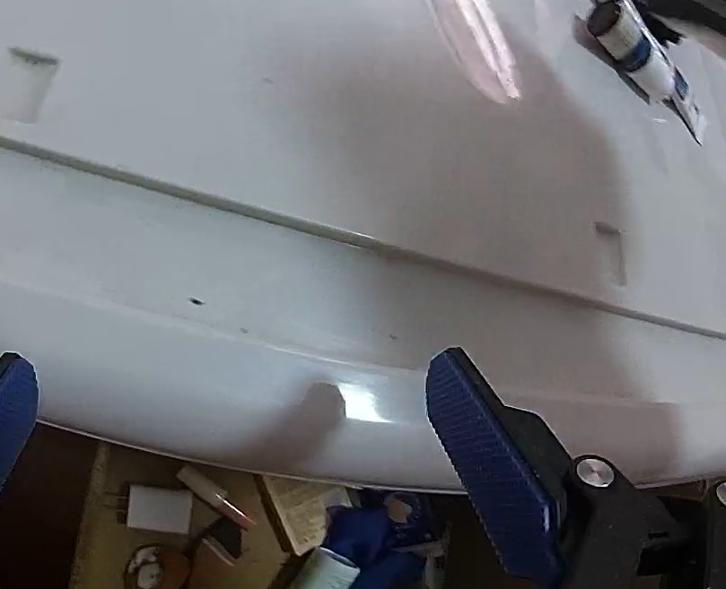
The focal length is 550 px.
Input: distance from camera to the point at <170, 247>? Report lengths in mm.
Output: 136 millimeters
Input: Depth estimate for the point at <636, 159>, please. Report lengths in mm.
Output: 223 millimeters
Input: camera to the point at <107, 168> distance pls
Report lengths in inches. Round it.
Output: 5 inches
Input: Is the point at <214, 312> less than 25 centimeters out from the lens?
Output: yes
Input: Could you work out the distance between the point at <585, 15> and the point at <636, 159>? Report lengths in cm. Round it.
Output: 8 centimeters
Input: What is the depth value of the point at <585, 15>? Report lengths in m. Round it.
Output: 0.23 meters
